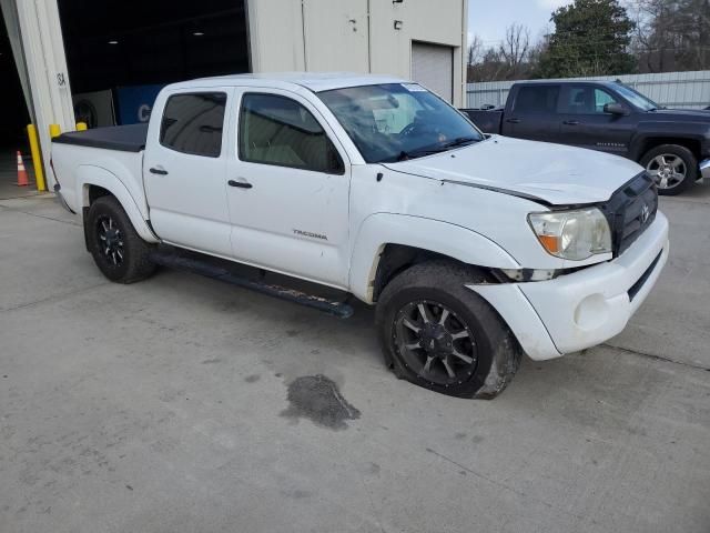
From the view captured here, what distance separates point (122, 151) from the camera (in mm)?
5488

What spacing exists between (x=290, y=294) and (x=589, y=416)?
6.90 ft

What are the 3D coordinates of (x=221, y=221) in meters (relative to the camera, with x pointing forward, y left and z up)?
(4.73, 1.03, 0.34)

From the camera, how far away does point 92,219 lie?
5930 mm

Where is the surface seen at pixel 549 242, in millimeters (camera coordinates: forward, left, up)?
(3197, -1011, 124)

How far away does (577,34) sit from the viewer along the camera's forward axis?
43.9 metres

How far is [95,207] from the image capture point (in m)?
5.84

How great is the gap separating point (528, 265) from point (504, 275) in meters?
0.18

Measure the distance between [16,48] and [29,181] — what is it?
3502mm

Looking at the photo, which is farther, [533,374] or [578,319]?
[533,374]

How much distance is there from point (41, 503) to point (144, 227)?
2961 mm

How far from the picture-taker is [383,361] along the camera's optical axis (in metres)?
4.21

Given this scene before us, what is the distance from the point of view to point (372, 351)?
4383mm

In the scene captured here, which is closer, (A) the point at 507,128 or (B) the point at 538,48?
(A) the point at 507,128

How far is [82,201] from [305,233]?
301 centimetres

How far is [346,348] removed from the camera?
4445 mm

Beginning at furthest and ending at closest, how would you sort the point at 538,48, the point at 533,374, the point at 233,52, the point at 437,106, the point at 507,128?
the point at 538,48 → the point at 233,52 → the point at 507,128 → the point at 437,106 → the point at 533,374

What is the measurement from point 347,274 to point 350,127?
3.16ft

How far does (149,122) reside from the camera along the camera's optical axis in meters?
5.34

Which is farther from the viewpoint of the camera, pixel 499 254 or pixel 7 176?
pixel 7 176

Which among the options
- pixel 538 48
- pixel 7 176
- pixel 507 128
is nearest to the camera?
pixel 507 128

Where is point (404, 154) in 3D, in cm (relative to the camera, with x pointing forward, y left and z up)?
(396, -32, 72)

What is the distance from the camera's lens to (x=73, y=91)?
28.3 m
